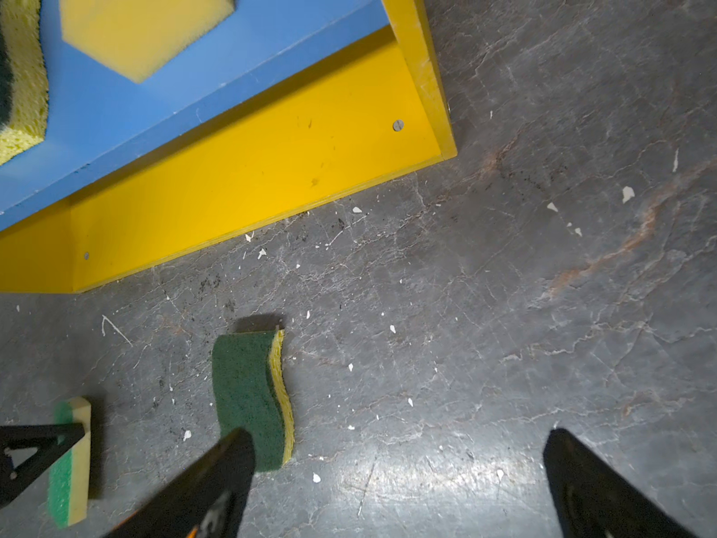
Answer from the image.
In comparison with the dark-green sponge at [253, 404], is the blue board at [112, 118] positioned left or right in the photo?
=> left
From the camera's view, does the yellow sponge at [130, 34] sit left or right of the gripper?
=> left
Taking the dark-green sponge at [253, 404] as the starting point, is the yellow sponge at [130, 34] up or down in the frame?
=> up
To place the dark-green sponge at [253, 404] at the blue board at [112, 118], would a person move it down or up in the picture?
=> up
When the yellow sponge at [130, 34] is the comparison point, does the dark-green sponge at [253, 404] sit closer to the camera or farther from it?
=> farther
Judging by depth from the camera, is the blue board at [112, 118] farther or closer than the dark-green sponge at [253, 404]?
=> closer
